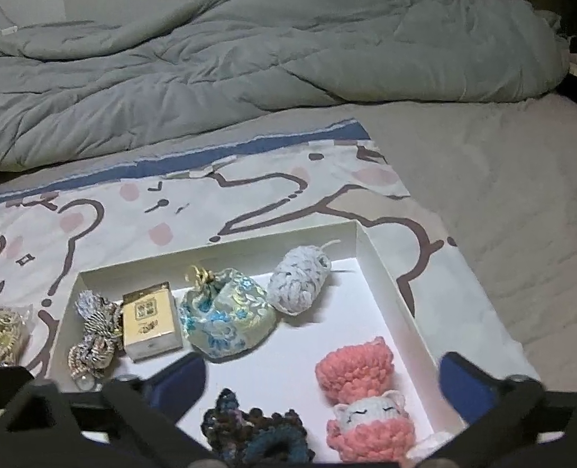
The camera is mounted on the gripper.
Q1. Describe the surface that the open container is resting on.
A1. It is resting on a white fabric with brown curving lines and pink spots, spread over what looks like a bed.

Q2. Out of the spot near [256, 436] and the grey yarn ball near [299, 279], which is closer in?
A2. spot near [256, 436]

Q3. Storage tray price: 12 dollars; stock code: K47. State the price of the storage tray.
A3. The storage tray costs 12 dollars.

Q4. Judging from the image, how far is the shallow white box near [374, 257] from the blue-gold brocade pouch near [228, 320]? Answer in cm. Just the number.
A4. 15.3

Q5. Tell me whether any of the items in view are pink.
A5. Yes, there is a pink and white knitted-looking item.

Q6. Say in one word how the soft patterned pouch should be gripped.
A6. Gently

Q7. Is the blue-gold brocade pouch near [228, 320] more distant from the camera than 14 centimeters? (yes/no)
A7. yes

